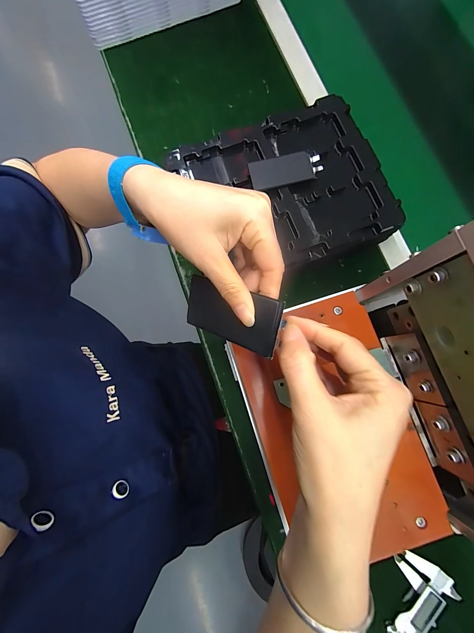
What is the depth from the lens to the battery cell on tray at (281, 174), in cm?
35.0
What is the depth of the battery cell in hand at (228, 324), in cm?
20.4
